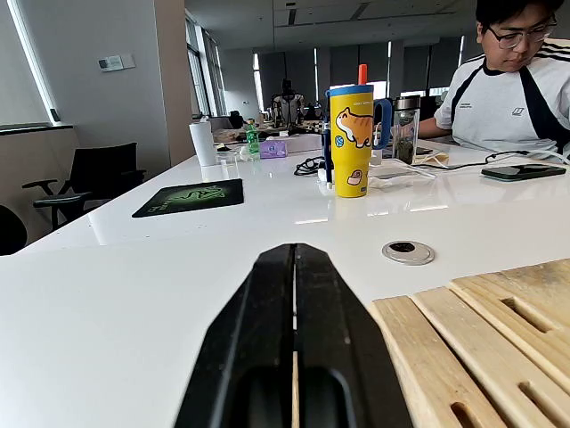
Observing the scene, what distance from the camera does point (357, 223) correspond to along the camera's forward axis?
0.43 m

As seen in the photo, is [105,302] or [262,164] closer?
[105,302]

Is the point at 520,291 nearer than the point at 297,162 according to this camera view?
Yes

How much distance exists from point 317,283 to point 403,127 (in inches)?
30.64

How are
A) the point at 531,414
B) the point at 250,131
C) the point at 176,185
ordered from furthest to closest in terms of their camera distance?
the point at 250,131 → the point at 176,185 → the point at 531,414

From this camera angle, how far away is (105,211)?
0.62 metres

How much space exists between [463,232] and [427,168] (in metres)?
0.40

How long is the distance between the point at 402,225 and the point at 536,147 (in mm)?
751

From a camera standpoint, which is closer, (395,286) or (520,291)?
(520,291)

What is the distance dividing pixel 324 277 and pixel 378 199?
1.622ft

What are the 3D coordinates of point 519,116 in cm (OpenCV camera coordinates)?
(69.8, -35.6, 81.9)

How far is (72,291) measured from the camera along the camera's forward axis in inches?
12.57

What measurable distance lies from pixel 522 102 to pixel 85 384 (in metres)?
1.16

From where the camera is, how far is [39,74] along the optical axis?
5.845ft

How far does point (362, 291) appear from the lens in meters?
0.27

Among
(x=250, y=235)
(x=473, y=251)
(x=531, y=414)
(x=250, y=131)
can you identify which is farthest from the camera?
(x=250, y=131)

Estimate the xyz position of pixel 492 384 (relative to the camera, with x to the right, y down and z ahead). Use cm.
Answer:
(11.2, 8.4, 14.8)

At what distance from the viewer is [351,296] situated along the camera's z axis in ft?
0.23

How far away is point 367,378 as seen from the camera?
5.2 cm

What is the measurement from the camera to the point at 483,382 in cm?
15.2

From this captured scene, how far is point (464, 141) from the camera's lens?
38.87 inches

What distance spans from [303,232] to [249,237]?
84 mm

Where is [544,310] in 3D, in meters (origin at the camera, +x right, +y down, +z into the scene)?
(0.180, 0.055, 0.189)
